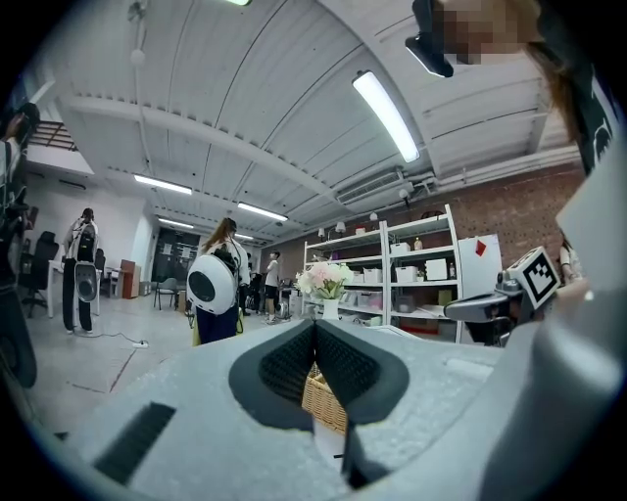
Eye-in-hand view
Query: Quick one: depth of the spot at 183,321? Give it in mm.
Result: I'd say 2167 millimeters.
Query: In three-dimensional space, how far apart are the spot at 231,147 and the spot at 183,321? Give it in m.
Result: Close to 3.243 meters.
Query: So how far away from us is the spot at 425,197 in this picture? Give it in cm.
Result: 233.8 centimeters or so.
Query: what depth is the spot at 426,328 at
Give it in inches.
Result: Depth: 76.1 inches.
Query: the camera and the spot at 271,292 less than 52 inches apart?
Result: no
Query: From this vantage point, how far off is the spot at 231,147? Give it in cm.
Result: Looks like 171.9 centimeters.
